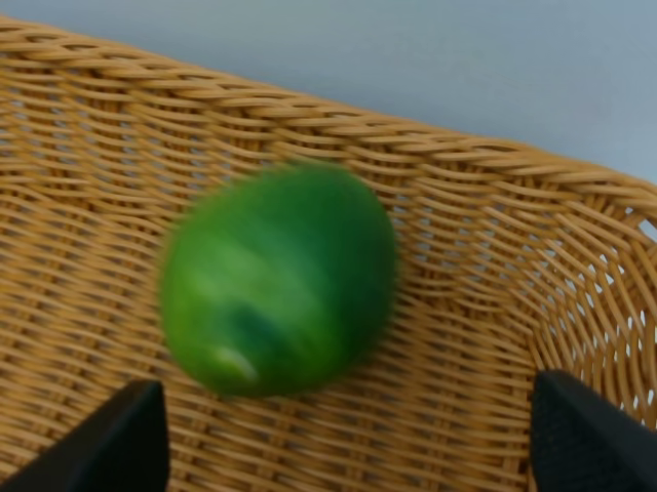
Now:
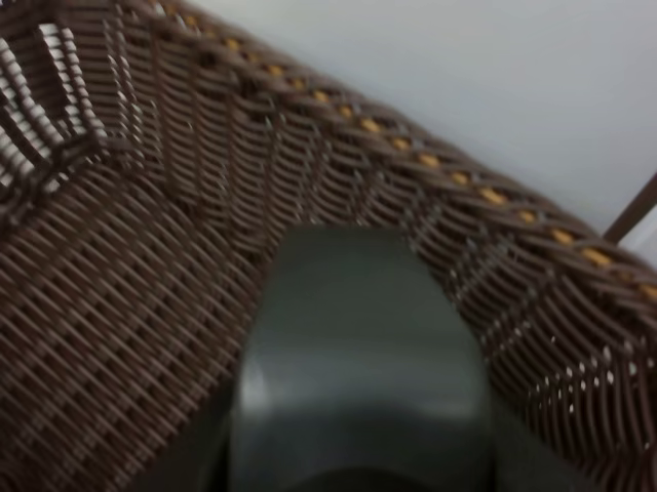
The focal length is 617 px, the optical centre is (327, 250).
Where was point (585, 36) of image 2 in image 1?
out of view
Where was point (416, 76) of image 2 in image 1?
out of view
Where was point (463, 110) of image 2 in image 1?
out of view
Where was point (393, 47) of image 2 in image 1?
out of view
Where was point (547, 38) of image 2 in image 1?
out of view
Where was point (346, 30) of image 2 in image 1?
out of view
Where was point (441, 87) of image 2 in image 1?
out of view
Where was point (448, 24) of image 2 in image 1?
out of view
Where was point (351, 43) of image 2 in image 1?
out of view
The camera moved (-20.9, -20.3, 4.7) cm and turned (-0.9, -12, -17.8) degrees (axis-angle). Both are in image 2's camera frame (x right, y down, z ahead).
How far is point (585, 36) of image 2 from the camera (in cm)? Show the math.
In image 1: out of view, so can't triangulate
Estimated depth ≈ 21.7 cm
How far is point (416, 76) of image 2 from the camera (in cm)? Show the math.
In image 1: out of view, so can't triangulate
Estimated depth ≈ 25.1 cm
